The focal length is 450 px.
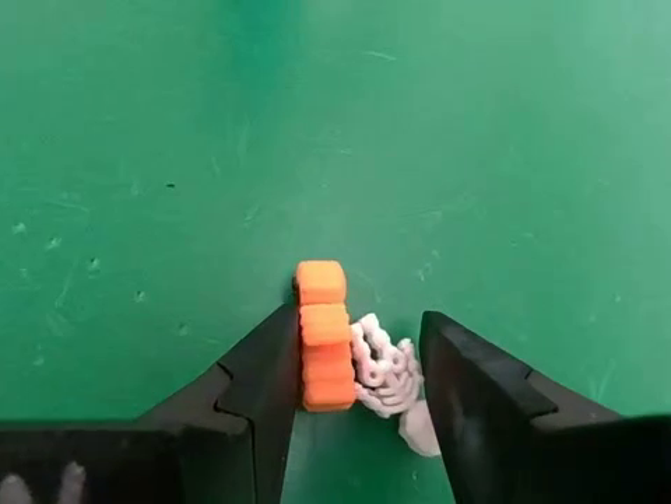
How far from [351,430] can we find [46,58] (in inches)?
4.97

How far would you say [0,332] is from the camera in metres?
0.09

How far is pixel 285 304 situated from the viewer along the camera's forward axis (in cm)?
11.1

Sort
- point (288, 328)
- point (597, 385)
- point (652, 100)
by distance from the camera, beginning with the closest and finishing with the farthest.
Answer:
point (288, 328)
point (597, 385)
point (652, 100)

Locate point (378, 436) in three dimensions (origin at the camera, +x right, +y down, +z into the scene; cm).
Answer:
(1.0, 4.5, 11.0)

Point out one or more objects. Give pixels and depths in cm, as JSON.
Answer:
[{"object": "orange decoration", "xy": [322, 336], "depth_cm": 9.9}]

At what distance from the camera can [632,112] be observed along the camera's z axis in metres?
0.17

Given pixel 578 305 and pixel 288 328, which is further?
pixel 578 305

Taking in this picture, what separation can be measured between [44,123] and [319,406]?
0.10m

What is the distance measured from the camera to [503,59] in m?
0.16

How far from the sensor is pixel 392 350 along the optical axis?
10.6 centimetres

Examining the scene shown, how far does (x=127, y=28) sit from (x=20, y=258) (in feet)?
0.24

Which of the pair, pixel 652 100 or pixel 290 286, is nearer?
pixel 290 286

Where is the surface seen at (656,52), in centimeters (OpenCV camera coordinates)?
(13.0, -8.1, 19.1)

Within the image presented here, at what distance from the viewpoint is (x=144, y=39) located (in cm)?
12.6

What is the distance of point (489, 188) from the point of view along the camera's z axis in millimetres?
141

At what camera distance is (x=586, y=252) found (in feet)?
0.47

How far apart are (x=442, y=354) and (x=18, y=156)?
0.11 m
